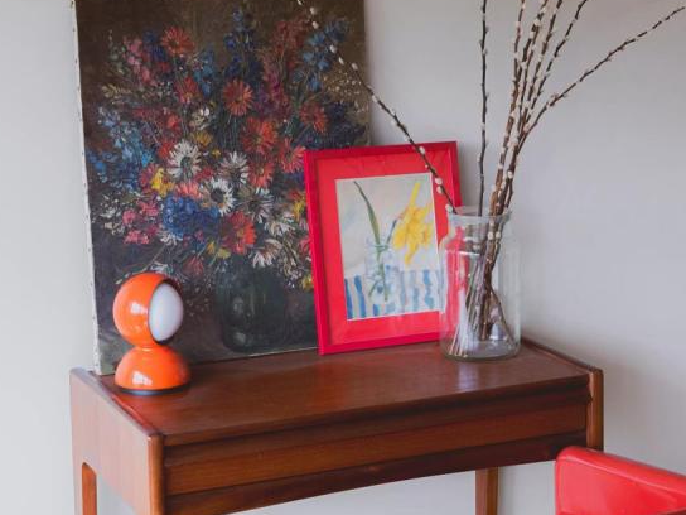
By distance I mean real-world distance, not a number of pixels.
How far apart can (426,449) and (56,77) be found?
88cm

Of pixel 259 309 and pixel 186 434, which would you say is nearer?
pixel 186 434

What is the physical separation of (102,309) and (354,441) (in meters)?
0.50

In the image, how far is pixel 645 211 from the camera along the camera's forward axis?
254 cm

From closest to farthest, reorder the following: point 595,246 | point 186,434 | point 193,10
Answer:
point 186,434, point 193,10, point 595,246

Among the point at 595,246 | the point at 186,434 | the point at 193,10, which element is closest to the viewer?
the point at 186,434

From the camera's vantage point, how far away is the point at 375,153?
7.28ft

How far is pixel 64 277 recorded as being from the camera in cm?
214

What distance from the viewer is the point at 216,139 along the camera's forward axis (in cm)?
214

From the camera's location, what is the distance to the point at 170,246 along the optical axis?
2121 millimetres

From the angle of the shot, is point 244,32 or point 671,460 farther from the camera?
point 671,460

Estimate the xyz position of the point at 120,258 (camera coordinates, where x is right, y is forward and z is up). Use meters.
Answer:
(-0.38, 2.10, 0.00)

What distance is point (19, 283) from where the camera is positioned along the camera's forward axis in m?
2.12

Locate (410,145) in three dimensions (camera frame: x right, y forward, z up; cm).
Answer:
(13, 225, 21)

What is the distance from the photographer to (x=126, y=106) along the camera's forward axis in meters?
2.07

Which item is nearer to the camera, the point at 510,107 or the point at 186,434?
the point at 186,434

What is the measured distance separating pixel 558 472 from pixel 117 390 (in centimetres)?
74

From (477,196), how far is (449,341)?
1.13 ft

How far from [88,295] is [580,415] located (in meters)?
0.88

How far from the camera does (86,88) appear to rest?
205cm

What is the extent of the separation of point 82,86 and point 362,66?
510mm

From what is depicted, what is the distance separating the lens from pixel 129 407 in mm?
1894

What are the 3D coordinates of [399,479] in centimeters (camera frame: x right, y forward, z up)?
(9, 194, -35)
